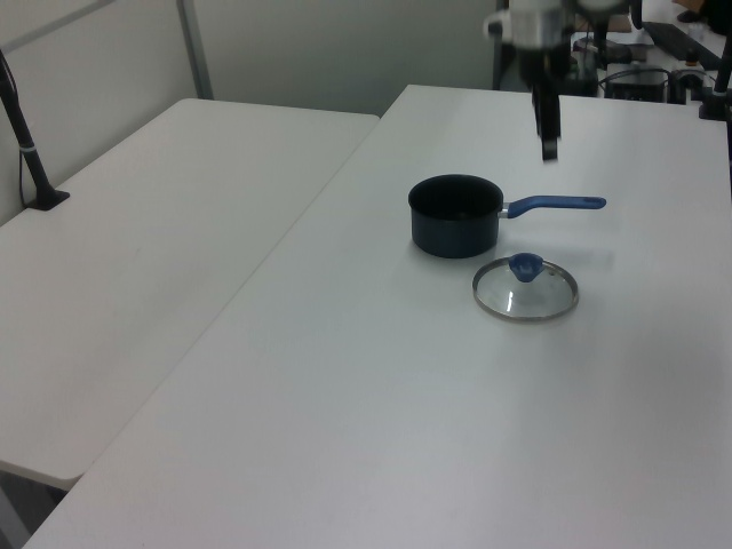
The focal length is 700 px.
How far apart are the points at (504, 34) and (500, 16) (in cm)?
2.6
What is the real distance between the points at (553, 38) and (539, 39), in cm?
1.8
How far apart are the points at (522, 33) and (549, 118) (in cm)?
12.1
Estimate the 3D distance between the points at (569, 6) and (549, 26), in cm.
9.3
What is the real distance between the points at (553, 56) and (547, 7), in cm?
7.0
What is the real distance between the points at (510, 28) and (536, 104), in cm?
11.6
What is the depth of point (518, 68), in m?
0.999
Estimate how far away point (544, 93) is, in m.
0.991
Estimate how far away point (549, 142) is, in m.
1.015
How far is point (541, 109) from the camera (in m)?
0.974
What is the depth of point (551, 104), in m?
0.969
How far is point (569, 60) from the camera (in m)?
0.983
